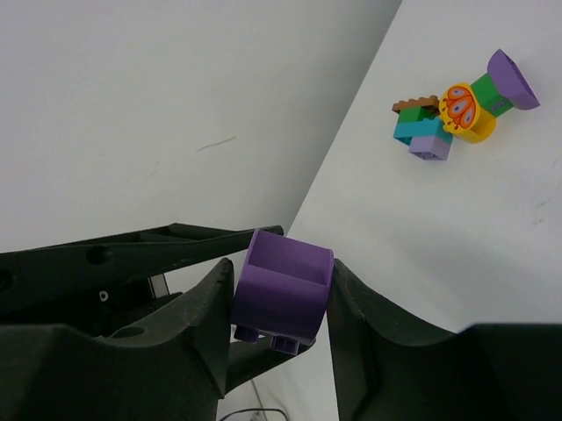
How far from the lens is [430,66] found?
459mm

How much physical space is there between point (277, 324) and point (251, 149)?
543 mm

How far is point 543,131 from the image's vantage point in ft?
1.05

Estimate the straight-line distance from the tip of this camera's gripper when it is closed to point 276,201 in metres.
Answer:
0.56

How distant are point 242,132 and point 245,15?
18.4 centimetres

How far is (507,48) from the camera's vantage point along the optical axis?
0.37 m

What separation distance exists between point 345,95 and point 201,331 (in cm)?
65.1

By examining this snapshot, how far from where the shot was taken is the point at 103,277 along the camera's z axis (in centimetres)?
14.8

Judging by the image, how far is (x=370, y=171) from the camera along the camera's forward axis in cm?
50.7

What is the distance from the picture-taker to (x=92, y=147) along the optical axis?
1.768 ft

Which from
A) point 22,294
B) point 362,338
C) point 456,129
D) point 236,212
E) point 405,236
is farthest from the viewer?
point 236,212

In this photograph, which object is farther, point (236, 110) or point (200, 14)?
point (236, 110)

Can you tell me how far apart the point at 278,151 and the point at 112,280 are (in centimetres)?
53.7

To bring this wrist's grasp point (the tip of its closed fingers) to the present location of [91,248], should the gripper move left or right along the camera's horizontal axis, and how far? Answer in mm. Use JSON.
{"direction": "left", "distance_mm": 82}

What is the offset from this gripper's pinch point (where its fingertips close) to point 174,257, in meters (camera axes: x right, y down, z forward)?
(-0.048, -0.003, 0.008)

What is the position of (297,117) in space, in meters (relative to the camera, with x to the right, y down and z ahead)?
(0.022, -0.177, 0.644)

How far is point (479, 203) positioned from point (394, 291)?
0.14m

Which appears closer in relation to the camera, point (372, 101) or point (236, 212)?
point (372, 101)

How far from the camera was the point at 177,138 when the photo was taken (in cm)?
58.2

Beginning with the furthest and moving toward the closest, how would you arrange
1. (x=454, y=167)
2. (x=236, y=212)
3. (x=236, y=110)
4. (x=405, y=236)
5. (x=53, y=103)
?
(x=236, y=212) > (x=236, y=110) > (x=53, y=103) > (x=405, y=236) > (x=454, y=167)

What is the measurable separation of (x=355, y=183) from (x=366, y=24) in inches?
12.05

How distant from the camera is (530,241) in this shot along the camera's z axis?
306 mm

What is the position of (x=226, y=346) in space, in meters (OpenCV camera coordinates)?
(-0.017, 0.040, 0.103)

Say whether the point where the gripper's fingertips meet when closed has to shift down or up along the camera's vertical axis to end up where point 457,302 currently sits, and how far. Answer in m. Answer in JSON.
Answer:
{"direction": "down", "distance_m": 0.068}

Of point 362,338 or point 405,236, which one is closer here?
point 362,338

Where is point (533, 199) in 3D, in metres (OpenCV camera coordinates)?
(0.227, -0.012, 0.313)

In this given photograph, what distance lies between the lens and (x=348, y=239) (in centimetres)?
51.1
